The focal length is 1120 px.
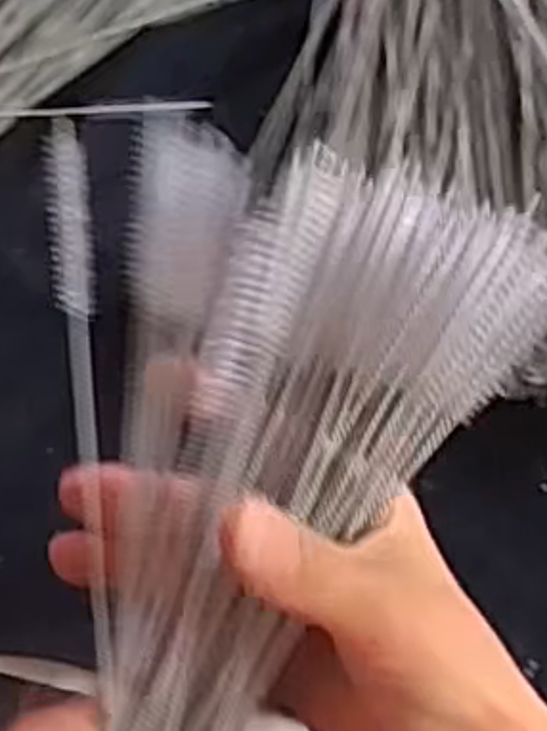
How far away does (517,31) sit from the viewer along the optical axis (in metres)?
0.441

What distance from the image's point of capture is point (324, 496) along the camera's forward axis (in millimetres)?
317

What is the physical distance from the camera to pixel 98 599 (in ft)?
1.049

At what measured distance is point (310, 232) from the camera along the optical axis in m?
0.310

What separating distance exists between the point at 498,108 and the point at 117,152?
188 millimetres

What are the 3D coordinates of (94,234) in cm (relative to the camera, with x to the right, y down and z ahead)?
(-5.1, -3.7, 31.3)

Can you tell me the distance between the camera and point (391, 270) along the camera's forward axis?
0.308 metres

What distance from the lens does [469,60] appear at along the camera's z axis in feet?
1.505

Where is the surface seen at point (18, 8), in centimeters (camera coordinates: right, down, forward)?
(-10.9, -15.2, 46.8)

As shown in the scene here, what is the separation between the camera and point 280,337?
31.1 centimetres

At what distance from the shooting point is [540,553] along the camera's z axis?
1.434ft

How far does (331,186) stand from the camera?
1.024 feet

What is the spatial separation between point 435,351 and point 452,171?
0.141m

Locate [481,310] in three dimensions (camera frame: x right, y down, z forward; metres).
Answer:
(0.055, -0.015, 0.311)
